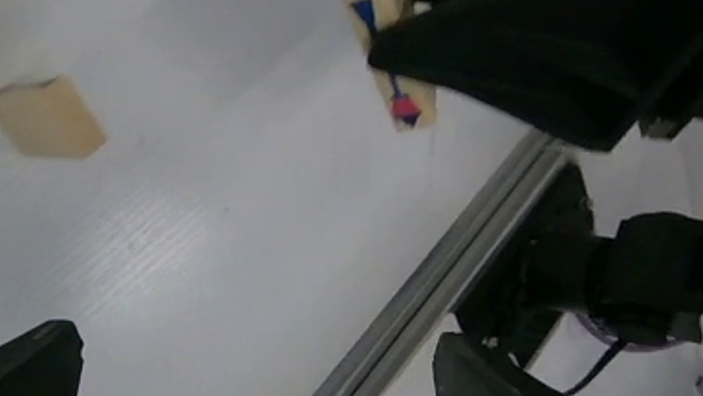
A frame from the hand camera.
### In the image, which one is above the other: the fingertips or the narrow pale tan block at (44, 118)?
the narrow pale tan block at (44, 118)

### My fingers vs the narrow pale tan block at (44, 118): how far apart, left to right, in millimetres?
left: 84

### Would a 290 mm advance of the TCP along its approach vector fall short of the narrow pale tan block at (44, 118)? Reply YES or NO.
NO

